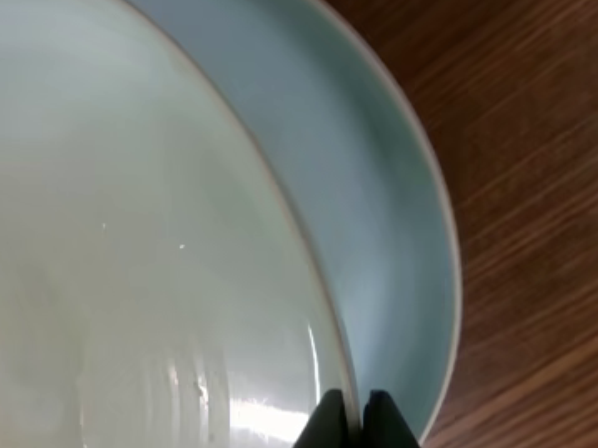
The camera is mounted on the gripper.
Does point (165,140) appear closer to the camera than the turquoise plate seen at (347,137) in this picture?
yes

From this vantage point, how far off is point (583,387)?
14.6 centimetres

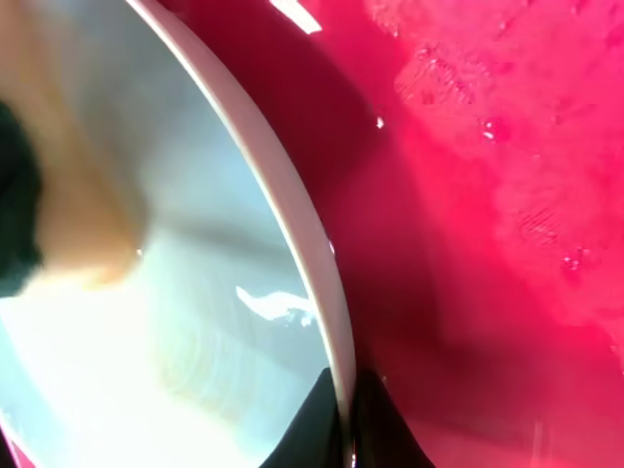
Does point (342,85) appear closer to the camera than point (154,320) in this picture?
yes

From this vantage point, how far off is the red tray floor seen at (560,195)?
6.4 centimetres

